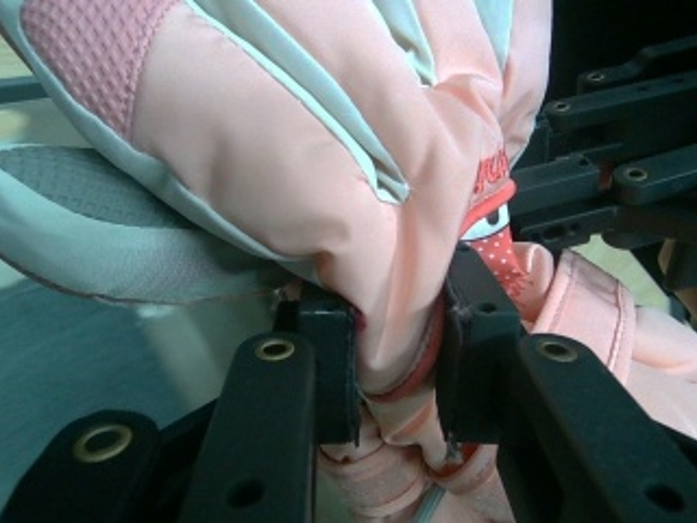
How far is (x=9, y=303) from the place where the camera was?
236mm

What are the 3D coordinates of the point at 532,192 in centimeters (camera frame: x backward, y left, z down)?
(-10.0, -3.9, -1.5)

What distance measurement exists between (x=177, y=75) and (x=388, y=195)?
39 mm

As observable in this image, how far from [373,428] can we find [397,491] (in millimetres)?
16

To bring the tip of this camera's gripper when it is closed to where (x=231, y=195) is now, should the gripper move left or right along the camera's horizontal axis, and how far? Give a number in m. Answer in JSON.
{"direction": "left", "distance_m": 0.028}

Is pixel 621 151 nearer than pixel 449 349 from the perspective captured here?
No

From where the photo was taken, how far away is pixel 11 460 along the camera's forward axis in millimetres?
206

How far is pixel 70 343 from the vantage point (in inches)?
9.45

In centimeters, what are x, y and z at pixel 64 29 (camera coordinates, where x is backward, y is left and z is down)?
(-7.0, 4.2, -3.5)

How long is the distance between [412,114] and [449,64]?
0.016m

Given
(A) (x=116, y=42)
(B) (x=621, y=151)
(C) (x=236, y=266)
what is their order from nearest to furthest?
1. (A) (x=116, y=42)
2. (C) (x=236, y=266)
3. (B) (x=621, y=151)

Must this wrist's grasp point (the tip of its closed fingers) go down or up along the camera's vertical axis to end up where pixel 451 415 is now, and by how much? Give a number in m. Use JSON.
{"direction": "down", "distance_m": 0.019}

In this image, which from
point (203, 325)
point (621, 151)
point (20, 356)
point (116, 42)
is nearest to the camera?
point (116, 42)

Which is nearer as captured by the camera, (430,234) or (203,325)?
(430,234)

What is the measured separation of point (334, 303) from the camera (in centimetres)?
8.3

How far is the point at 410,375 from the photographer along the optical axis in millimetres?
94

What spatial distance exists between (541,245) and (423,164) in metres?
0.043

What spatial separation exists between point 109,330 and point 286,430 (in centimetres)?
23.2

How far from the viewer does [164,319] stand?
0.272 metres

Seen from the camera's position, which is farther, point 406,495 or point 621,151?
point 621,151

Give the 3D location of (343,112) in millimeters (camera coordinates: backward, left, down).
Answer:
(-78, 1, -25)

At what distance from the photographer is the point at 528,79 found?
9.9cm

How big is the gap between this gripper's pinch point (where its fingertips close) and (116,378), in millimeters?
190

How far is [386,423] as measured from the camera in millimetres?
98

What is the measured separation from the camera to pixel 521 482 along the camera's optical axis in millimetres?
72

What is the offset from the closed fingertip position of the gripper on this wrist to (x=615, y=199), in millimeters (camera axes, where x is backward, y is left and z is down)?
(-6, -59, -23)
